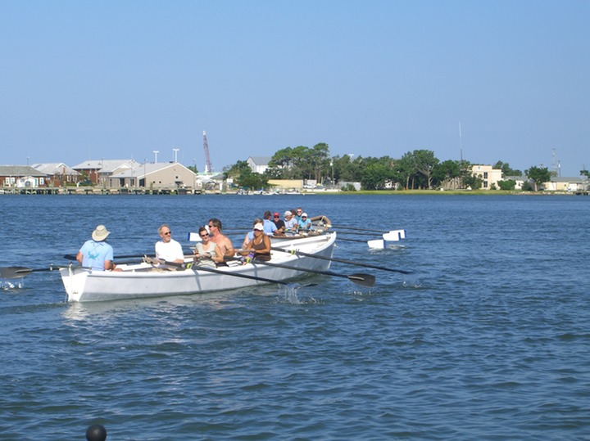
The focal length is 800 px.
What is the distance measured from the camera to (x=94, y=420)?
11.2m

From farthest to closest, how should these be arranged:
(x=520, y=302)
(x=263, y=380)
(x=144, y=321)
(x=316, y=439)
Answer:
(x=520, y=302), (x=144, y=321), (x=263, y=380), (x=316, y=439)

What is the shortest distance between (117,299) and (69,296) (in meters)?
1.17

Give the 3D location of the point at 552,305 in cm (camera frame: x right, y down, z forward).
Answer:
(659, 218, 2059)

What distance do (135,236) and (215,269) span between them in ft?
84.5

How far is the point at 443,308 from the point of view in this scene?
20156mm

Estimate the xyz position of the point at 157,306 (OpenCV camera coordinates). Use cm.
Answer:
(-334, 209, 1959)

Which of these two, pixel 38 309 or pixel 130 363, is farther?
pixel 38 309

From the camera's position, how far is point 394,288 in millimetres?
23797

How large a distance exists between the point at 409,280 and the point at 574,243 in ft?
70.1

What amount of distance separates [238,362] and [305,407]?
2.75m

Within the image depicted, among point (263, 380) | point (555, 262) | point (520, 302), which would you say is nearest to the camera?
point (263, 380)

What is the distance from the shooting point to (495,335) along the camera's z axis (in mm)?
16594

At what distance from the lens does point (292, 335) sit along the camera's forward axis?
54.5ft

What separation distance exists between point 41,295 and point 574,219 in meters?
61.2

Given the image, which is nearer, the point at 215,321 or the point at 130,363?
the point at 130,363

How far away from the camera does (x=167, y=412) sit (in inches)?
455

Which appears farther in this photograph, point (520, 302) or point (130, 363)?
point (520, 302)

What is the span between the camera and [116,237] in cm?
4412

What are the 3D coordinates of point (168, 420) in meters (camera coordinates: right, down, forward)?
(-1.77, 2.80, 11.27)

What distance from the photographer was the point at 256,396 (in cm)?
1237

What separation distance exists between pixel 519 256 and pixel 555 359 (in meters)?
20.8

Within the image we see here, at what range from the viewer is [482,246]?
4028cm
